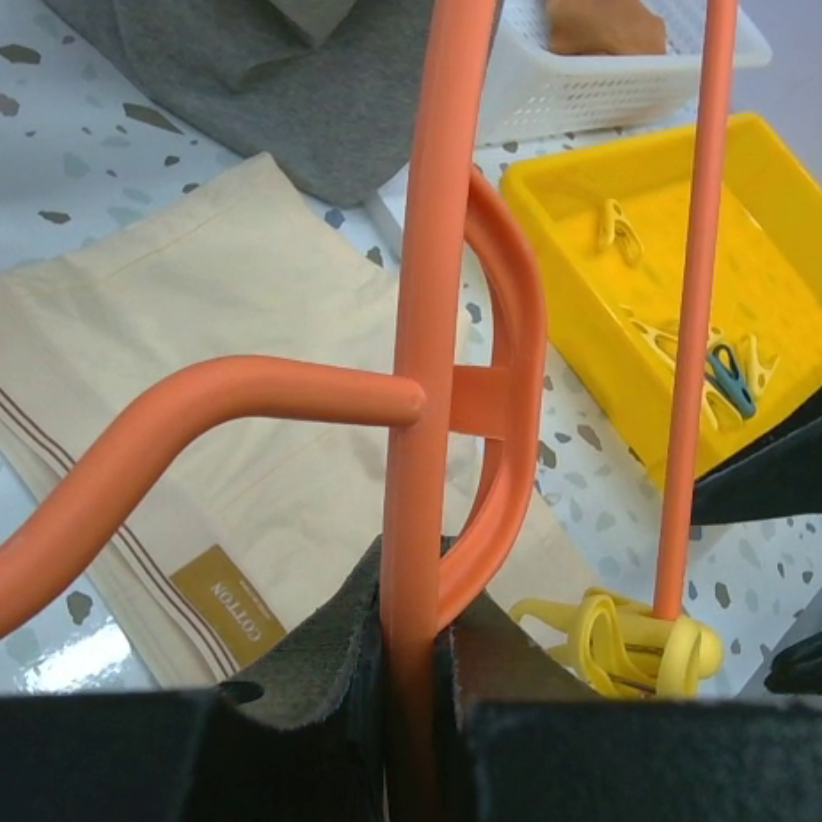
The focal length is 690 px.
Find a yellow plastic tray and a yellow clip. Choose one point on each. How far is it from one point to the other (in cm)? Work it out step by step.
Yellow plastic tray: at (803, 288), depth ≈ 64.4 cm
Yellow clip: at (615, 229), depth ≈ 52.6 cm
Offset in the image plane ≈ 20.4 cm
Depth offset = 64.4 - 52.6 = 11.8 cm
Total distance = √(offset in the image plane² + depth offset²) = √(20.4² + 11.8²) = 23.6 cm
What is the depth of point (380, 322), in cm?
38.5
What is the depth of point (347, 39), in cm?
35.9
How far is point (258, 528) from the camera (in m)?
0.299
